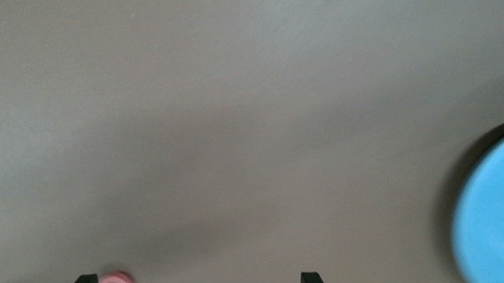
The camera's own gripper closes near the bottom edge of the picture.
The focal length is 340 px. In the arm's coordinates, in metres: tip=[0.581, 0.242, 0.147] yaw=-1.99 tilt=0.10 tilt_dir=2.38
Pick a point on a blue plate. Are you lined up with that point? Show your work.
Blue plate: at (482, 225)
Where the gripper would land: (214, 185)
Offset right in the image ≈ 0.244 m
Offset up in the image ≈ -0.037 m
Image right, in the arm's axes = (cos(yaw), sin(yaw)) = (cos(-1.99), sin(-1.99)) = (-0.407, -0.913)
Image up, in the arm's axes = (-sin(yaw), cos(yaw)) = (0.913, -0.407)
Move = offset right · image right + offset up · image up = 0.244 · (-0.407, -0.913) + (-0.037) · (0.913, -0.407) = (-0.133, -0.208) m
Target = tip + move = (0.581, 0.242) + (-0.133, -0.208) = (0.448, 0.034) m
Distance to move = √((-0.133)² + (-0.208)²) = 0.247 m
Lined up (within 0.02 m)? 0.247 ≥ 0.02, so no
